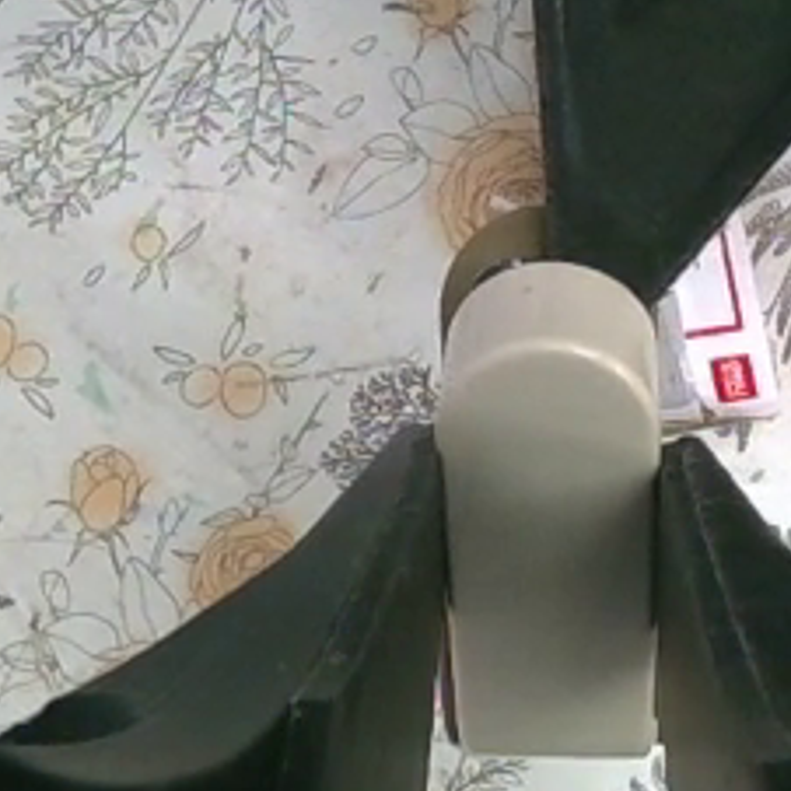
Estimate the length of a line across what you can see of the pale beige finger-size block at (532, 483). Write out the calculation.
Physical span ≈ 2.0 cm
Edges: (442, 483), (656, 483)
Span in pixels = 656 − 442 = 214 px
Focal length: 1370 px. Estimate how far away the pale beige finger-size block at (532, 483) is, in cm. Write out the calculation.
Distance from the camera = focal length × physical span / span in pixels = 1370 × 2.0 / 214 = 12.8 cm
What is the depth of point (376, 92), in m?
0.33
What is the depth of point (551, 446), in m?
0.13
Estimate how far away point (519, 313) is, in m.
0.13
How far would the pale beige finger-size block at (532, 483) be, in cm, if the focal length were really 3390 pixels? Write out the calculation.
Distance from the camera = focal length × physical span / span in pixels = 3390 × 2.0 / 214 = 31.7 cm
